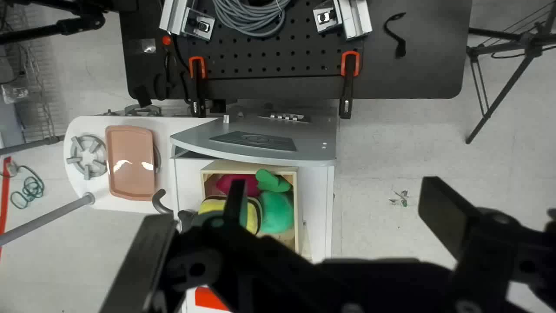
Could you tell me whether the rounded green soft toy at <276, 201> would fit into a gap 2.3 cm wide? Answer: No.
